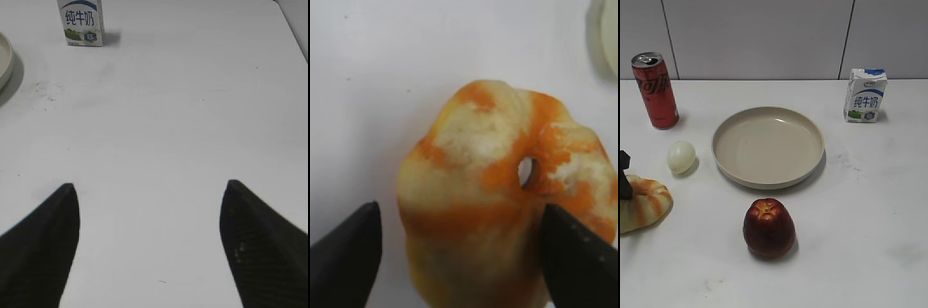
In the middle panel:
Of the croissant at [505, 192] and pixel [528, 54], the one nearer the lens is the croissant at [505, 192].
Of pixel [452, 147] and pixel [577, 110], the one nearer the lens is pixel [452, 147].
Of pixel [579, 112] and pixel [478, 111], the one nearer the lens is pixel [478, 111].
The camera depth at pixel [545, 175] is twelve centimetres.
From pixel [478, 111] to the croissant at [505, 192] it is three centimetres.
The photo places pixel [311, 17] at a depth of eleven centimetres.
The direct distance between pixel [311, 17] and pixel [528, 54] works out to eight centimetres.
